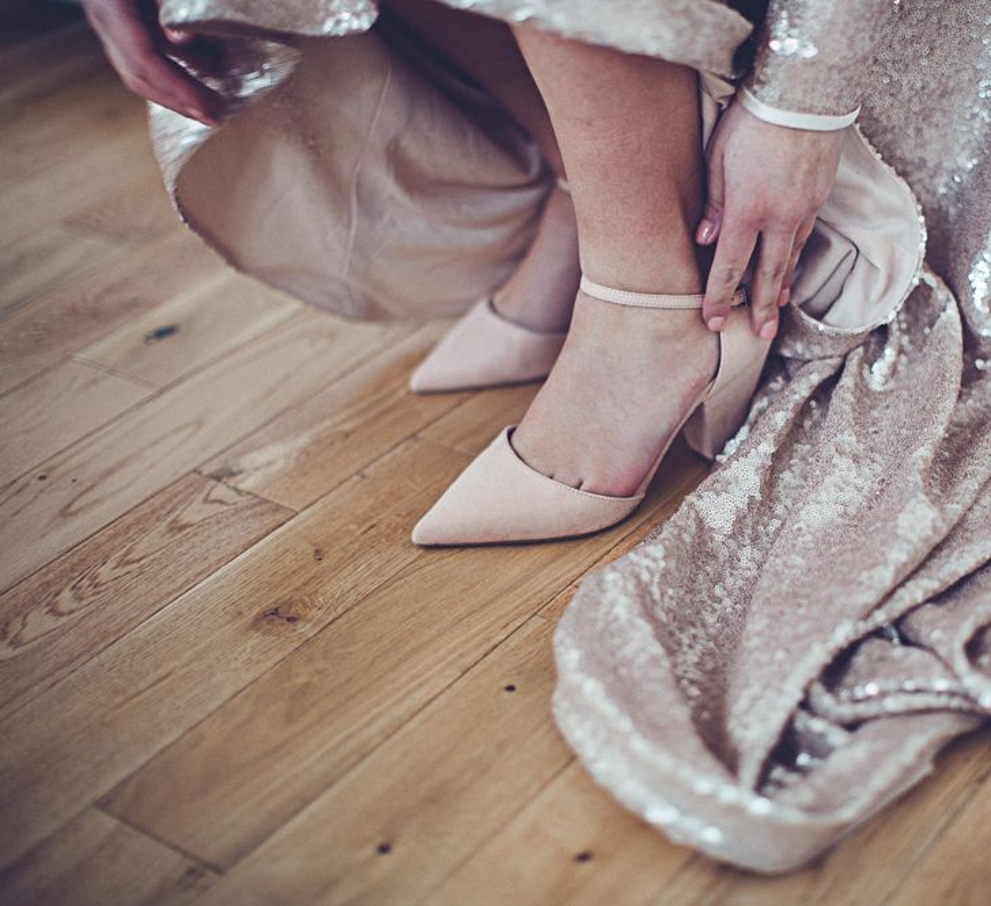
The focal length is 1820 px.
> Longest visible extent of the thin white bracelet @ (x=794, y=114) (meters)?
~0.061m.
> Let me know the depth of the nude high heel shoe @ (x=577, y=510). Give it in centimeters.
~105.9cm.
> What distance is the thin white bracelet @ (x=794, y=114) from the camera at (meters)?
~0.976m.
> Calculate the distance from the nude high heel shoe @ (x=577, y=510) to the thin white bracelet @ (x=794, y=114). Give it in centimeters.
~25.6cm.
